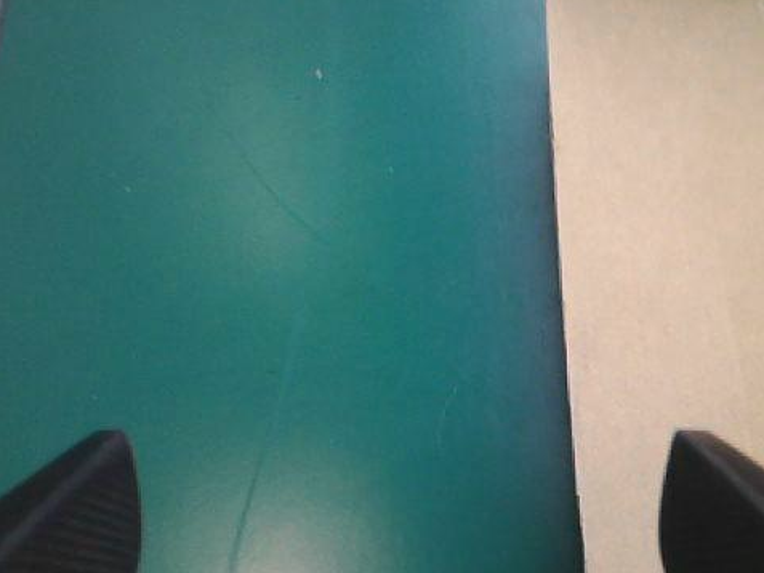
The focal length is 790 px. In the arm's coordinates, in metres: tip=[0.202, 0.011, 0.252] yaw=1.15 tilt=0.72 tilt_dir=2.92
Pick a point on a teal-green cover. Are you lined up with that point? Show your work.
Teal-green cover: pixel (258, 240)
Spot straight below the gripper: (498, 528)
Error right in the picture ≈ -0.100 m
Error up in the picture ≈ 0.130 m
Picture right, in the arm's axes = (cos(yaw), sin(yaw)) = (cos(1.15), sin(1.15)) = (0.408, 0.913)
Picture up, in the arm's axes = (-sin(yaw), cos(yaw)) = (-0.913, 0.408)
Move = error right × picture right + error up × picture up = -0.100 × (0.408, 0.913) + 0.130 × (-0.913, 0.408) = (-0.159, -0.038) m
New position = tip + move = (0.202, 0.011) + (-0.159, -0.038) = (0.043, -0.027) m
Distance to move = √((-0.159)² + (-0.038)²) = 0.163 m
Lined up (within 0.02 m)? 0.163 ≥ 0.02, so no
